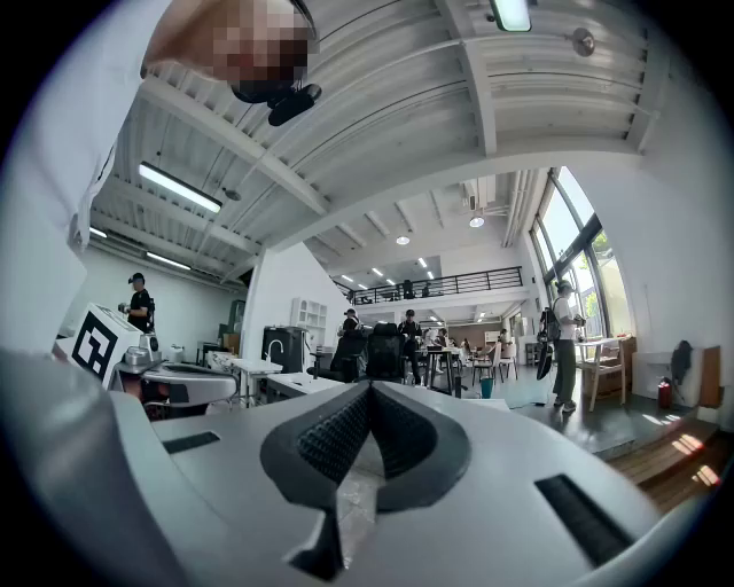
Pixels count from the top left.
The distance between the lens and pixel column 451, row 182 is 1.49 m.
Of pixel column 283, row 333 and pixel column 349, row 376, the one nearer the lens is pixel column 349, row 376.
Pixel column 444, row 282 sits 7.17 m from the camera.
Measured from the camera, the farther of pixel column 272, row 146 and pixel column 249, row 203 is pixel column 249, row 203.
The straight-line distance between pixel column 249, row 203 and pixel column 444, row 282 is 7.22 m.
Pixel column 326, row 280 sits 5.31 m from the camera.
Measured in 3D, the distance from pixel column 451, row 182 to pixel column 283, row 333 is 3.04 m.
